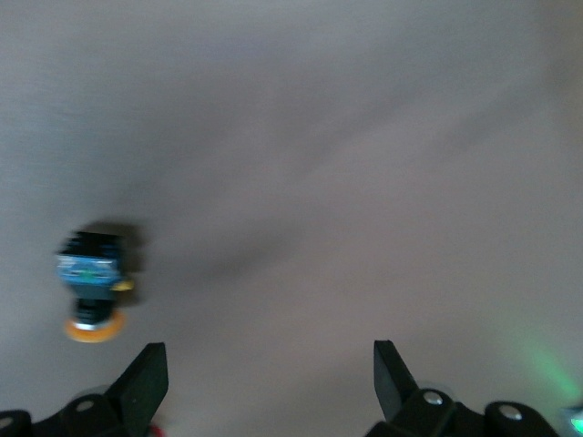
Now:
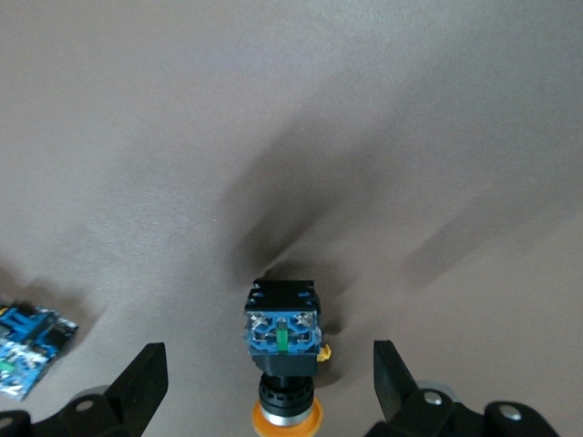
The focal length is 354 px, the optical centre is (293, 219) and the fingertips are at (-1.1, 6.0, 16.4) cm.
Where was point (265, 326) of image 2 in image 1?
[75, 266]
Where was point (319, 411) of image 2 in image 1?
[121, 322]
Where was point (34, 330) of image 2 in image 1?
out of view
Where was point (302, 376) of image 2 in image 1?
[103, 299]
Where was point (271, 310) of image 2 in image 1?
[78, 256]
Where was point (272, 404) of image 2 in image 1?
[81, 316]
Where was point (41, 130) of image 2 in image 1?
out of view
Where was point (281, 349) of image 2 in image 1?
[86, 281]
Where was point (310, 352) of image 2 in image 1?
[108, 285]
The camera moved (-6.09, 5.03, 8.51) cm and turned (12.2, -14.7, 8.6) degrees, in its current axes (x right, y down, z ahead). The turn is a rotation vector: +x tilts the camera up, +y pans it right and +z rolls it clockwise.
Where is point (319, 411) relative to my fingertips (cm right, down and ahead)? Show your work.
In image 1: (121, 322)
Lens distortion: small
With the camera's turn undone = (121, 322) rotated by (-12.2, 14.7, -8.6) degrees = (235, 417)
Shift in x = 235 - 319 = -84 px
Pixels from centre = 235 - 293 = -58 px
Depth = (focal length × move right - pixels from centre × move ahead) / shift = (354 × (-6.09) - (-58) × 8.51) / (-84) = (-2155.86 - (-493.58)) / (-84) = -1662.28 / (-84) = 19.8 cm
Right of the camera = (x - centre x) × depth / focal length = (319 - 293) × 19.8 / 354 = 1.5 cm
Down from the camera = (y - centre y) × depth / focal length = (411 - 219) × 19.8 / 354 = 10.7 cm
From the fingertips = (right, down, depth) - fingertips = (1.5, 10.7, 19.8) - (-1.1, 6.0, 16.4) = (2.6, 4.7, 3.4) cm
Would closing now pinch that exact spot? no
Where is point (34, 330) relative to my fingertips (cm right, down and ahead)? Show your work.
In image 1: out of view, so can't triangulate
Depth ≈ 18.4 cm
Right of the camera ≈ -13.7 cm
Down from the camera ≈ 5.9 cm
From the fingertips = (right, down, depth) - fingertips = (-13.7, 5.9, 18.4) - (-1.1, 6.0, 16.4) = (-12.6, -0.1, 2.0) cm
Would closing now pinch that exact spot? no
